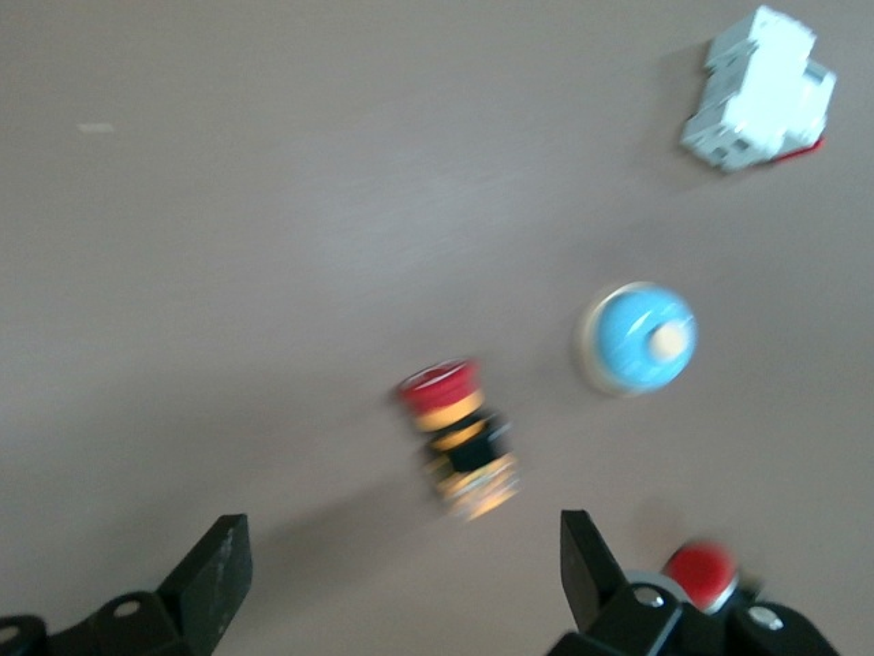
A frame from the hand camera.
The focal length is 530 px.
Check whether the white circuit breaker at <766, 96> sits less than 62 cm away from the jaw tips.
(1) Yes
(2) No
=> 1
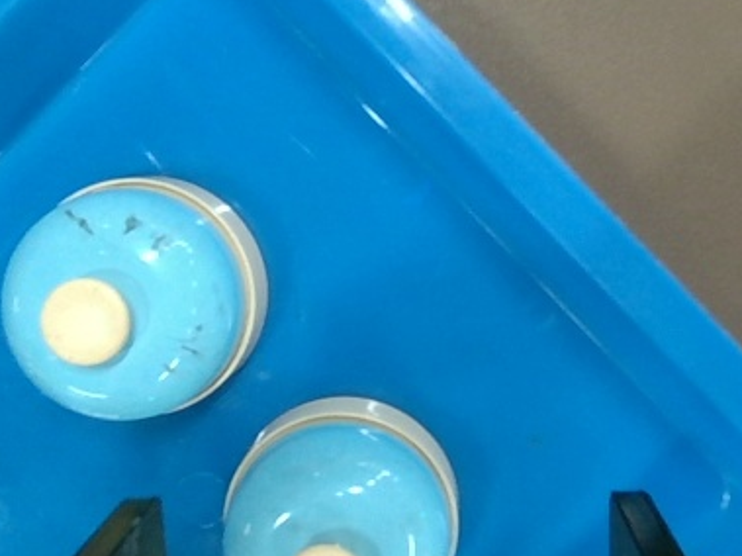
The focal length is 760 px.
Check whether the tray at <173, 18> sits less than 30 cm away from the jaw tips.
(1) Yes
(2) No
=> 1
